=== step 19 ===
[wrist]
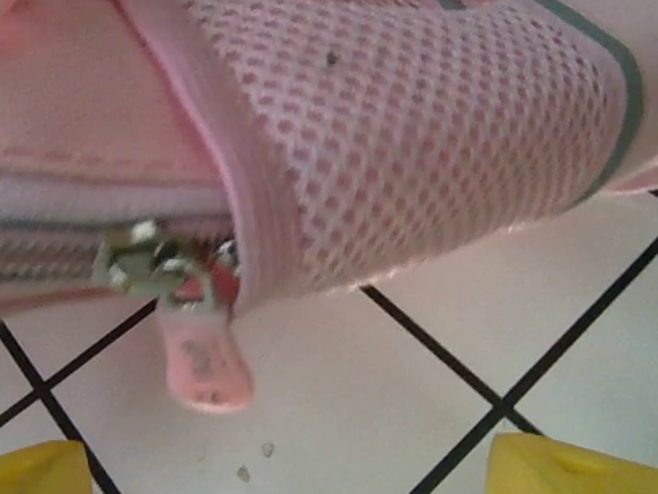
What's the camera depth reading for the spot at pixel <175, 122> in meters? The spot at pixel <175, 122> lies at roughly 0.081 m from the camera.
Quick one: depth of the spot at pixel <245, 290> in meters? Relative to the camera, the spot at pixel <245, 290> sits at a depth of 0.082 m.
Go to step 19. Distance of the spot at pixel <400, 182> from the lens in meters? The camera sees the spot at pixel <400, 182> at a depth of 0.093 m.
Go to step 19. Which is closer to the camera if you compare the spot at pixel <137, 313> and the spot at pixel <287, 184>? Weighing the spot at pixel <137, 313> against the spot at pixel <287, 184> for camera distance, the nearer is the spot at pixel <287, 184>.
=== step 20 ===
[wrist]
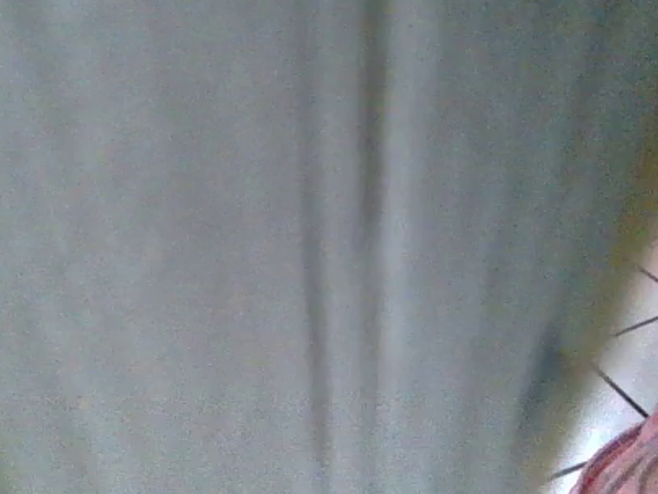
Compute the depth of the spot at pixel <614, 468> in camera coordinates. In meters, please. In camera coordinates, the spot at pixel <614, 468> has a depth of 0.362 m.
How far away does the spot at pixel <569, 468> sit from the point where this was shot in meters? The estimated depth of the spot at pixel <569, 468> from the camera is 0.417 m.
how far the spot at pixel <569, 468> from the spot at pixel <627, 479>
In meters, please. The actual distance between the spot at pixel <569, 468> and the spot at pixel <627, 479> is close to 0.077 m.
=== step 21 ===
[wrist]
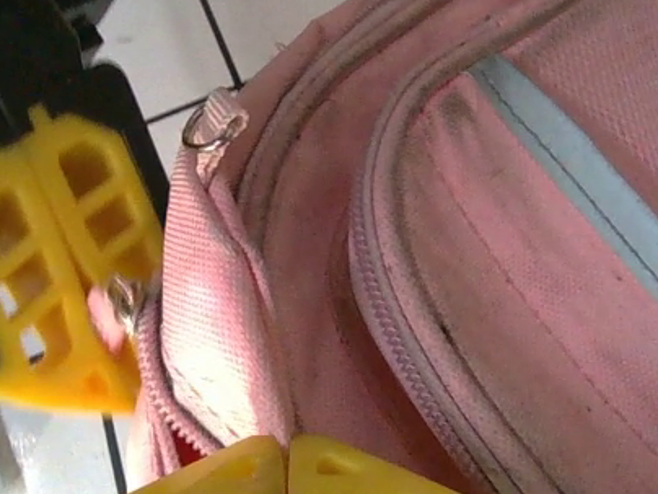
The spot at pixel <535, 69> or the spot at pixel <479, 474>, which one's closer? Between the spot at pixel <479, 474> and the spot at pixel <535, 69>, the one more in the foreground is the spot at pixel <479, 474>.
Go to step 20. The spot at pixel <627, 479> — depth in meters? Measured from the camera, the spot at pixel <627, 479> is 0.343 m away.
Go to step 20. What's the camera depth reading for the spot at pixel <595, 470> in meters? Seen from the camera, the spot at pixel <595, 470> lies at a depth of 0.383 m.
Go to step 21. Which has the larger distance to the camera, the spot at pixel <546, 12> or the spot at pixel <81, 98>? Checking the spot at pixel <546, 12> against the spot at pixel <81, 98>, the farther from the camera turns out to be the spot at pixel <546, 12>.
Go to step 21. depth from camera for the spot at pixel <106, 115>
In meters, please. In camera coordinates, the spot at pixel <106, 115> has a depth of 0.121 m.
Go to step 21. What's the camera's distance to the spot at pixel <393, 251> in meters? The camera sees the spot at pixel <393, 251> at a depth of 0.122 m.
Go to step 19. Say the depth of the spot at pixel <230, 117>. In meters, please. The spot at pixel <230, 117> lies at roughly 0.083 m from the camera.
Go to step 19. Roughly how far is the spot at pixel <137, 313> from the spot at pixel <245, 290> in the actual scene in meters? The distance of the spot at pixel <137, 313> from the spot at pixel <245, 290> is about 0.140 m.
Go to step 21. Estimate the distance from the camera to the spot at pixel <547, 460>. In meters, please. The z-distance from the camera to the spot at pixel <547, 460> is 0.118 m.
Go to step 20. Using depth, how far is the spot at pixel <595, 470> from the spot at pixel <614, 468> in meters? The distance from the spot at pixel <595, 470> to the spot at pixel <614, 468> is 0.022 m.
